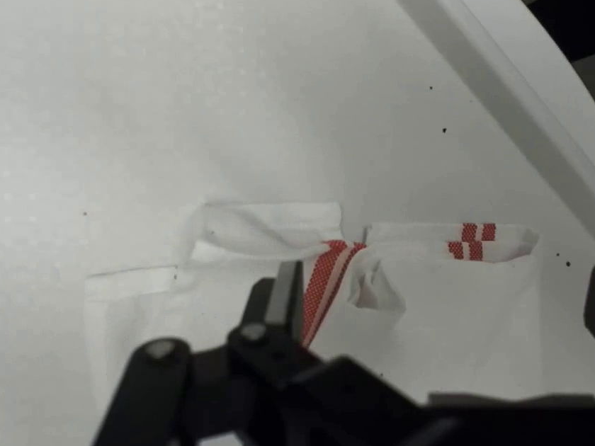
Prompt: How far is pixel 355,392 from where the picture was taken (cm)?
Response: About 8.8 cm from the camera.

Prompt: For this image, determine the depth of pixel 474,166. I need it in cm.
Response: About 33.5 cm.

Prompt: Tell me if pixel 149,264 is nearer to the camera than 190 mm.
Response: No

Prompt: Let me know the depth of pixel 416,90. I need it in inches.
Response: The camera is 12.9 in from pixel 416,90.

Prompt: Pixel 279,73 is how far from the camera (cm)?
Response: About 31.5 cm.

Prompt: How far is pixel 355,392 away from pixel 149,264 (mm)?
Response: It comes to 235 mm.

